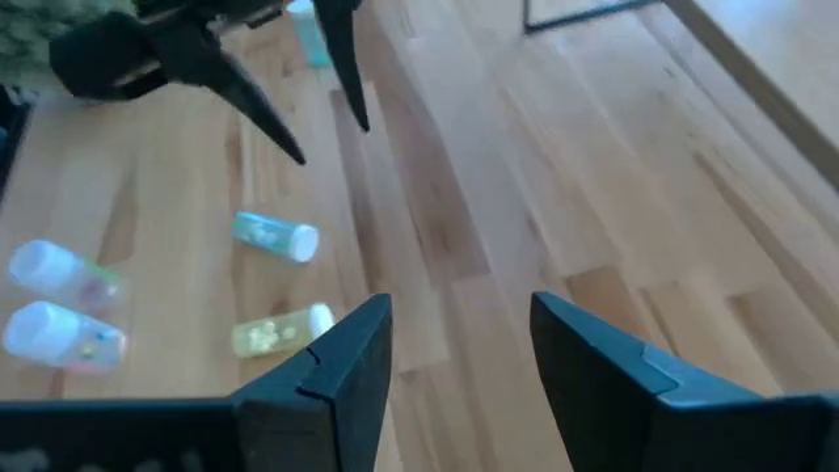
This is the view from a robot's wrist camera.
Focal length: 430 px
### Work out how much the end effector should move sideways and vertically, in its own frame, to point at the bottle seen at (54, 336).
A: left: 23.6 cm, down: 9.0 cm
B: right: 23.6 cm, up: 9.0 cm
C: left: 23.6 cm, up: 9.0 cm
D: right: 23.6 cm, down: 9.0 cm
A

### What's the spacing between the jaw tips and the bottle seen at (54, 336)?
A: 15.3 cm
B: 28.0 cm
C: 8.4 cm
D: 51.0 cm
B

